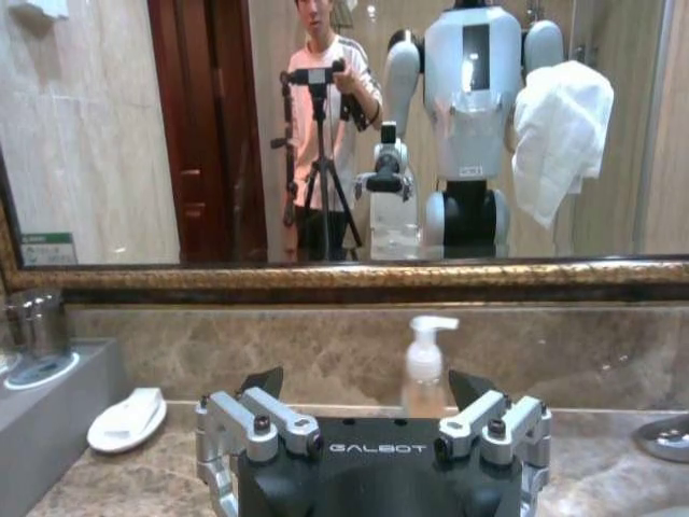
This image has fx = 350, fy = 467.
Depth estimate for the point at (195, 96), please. ~1.71 m
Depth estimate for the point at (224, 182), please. ~1.79 m
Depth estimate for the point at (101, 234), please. ~0.83 m
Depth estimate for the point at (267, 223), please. ~1.82 m
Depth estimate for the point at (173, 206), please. ~1.07 m
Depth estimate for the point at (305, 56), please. ~1.60 m
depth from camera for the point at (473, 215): ~1.02 m
